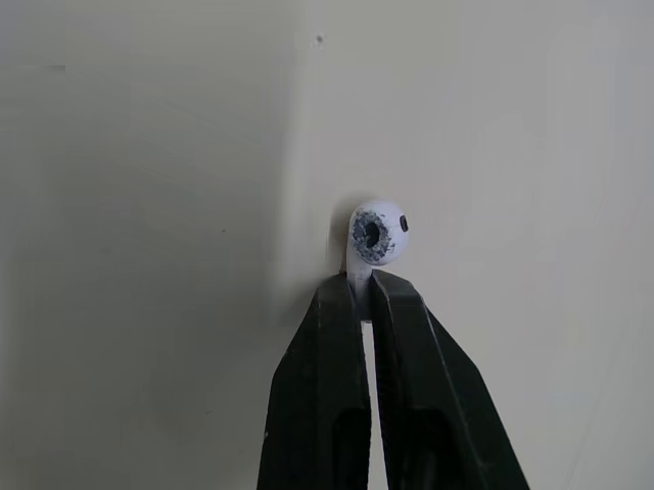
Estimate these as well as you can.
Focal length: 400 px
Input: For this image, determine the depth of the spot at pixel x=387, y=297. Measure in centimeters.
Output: 7.9 centimeters.
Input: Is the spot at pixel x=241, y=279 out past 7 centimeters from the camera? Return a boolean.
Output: True
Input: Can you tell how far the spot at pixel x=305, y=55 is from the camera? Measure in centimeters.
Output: 8.3 centimeters.
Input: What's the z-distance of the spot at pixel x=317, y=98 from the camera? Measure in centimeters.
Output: 8.7 centimeters.
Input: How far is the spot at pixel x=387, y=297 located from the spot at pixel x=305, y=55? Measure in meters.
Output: 0.053 meters.
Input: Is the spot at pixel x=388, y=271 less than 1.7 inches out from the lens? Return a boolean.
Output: False
